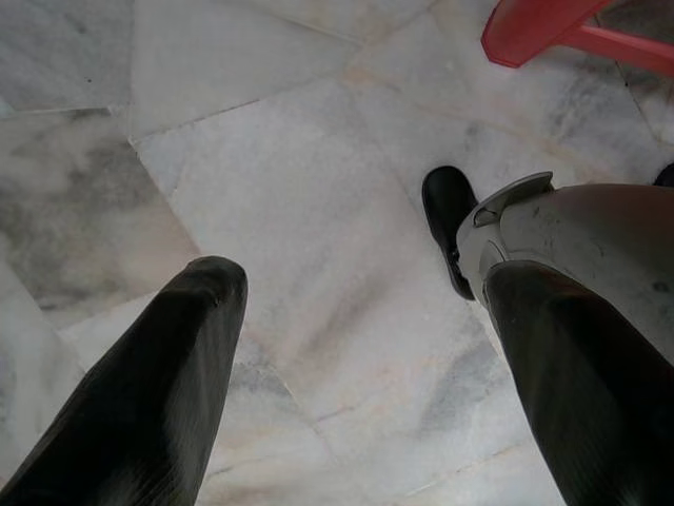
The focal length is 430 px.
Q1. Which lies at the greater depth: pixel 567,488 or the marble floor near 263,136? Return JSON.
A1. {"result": "marble floor near 263,136"}

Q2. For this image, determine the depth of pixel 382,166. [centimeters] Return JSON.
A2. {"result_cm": 60.1}

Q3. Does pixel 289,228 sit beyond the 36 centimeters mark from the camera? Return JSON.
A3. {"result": true}

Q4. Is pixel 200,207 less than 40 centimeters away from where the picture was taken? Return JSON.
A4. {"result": false}

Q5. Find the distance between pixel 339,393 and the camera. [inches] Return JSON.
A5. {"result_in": 26.4}

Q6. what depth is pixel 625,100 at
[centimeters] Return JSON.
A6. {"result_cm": 55.8}

